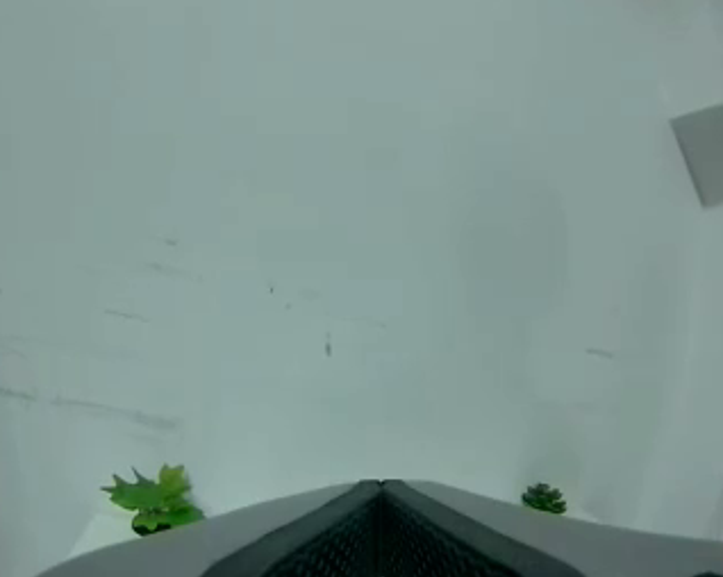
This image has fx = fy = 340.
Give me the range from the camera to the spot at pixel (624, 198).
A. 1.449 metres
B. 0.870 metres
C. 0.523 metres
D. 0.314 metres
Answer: C
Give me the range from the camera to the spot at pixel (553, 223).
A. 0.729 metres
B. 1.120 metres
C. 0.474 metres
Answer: C
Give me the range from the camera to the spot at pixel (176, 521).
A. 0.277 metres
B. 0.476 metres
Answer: A
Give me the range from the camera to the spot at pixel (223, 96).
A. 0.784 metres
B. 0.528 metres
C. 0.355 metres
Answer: C
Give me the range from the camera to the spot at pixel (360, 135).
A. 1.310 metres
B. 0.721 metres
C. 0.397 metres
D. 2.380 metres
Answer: C
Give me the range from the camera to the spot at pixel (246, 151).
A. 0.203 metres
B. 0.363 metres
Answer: B
